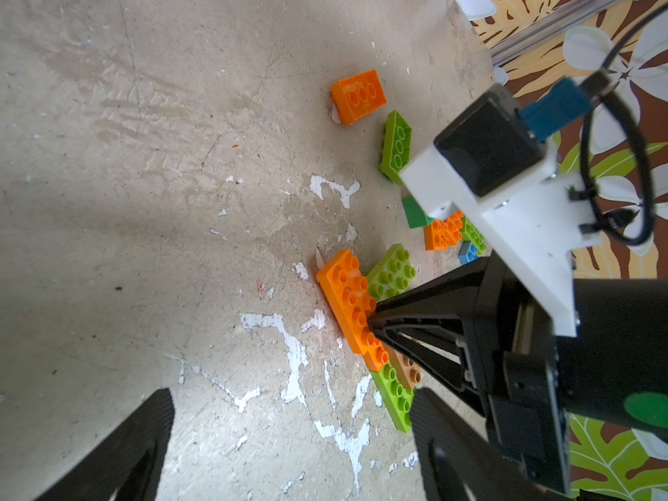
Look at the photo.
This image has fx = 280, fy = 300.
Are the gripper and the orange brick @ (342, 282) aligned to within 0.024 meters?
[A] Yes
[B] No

[B] No

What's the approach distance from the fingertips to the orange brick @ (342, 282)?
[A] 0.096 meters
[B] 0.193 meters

[A] 0.096 meters

